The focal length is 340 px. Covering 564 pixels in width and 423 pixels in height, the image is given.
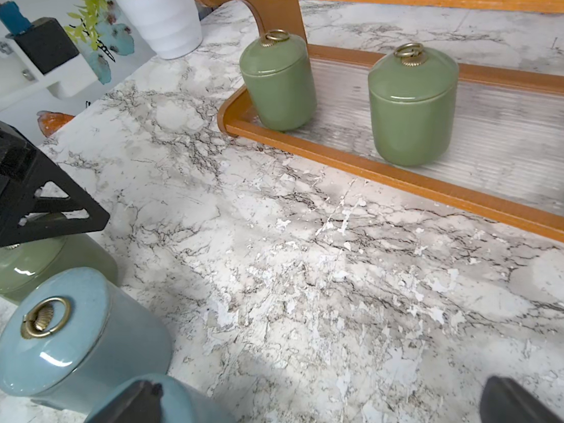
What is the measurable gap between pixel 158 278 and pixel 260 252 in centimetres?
10.5

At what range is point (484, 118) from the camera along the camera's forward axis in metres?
0.340

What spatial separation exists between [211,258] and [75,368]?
142 millimetres

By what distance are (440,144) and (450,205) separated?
0.176ft

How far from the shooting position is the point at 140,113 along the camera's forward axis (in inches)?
22.04

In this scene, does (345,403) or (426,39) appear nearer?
(345,403)

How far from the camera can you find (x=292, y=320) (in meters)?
0.282

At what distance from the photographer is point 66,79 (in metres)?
0.270

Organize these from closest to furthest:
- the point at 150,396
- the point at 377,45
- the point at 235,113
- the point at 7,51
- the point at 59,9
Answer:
1. the point at 150,396
2. the point at 7,51
3. the point at 235,113
4. the point at 377,45
5. the point at 59,9

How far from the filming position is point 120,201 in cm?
44.0

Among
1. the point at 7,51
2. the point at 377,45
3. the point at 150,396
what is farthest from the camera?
the point at 377,45

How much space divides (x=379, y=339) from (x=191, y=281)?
0.181 m

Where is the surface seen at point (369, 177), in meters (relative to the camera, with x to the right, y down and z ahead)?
(0.086, -0.030, 0.322)

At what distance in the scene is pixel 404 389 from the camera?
228 mm

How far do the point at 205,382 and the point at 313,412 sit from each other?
88 millimetres

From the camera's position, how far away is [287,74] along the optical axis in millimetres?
345

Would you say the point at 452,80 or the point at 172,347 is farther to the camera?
the point at 172,347

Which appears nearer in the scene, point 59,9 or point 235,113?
point 235,113

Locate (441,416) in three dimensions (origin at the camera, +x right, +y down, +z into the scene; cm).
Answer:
(10.3, 12.2, 21.3)

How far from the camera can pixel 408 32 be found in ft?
1.594

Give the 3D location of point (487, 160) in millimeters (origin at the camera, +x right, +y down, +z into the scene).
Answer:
(198, -45, 310)

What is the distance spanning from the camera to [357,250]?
0.301 meters

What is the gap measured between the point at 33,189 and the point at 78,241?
7.2 centimetres
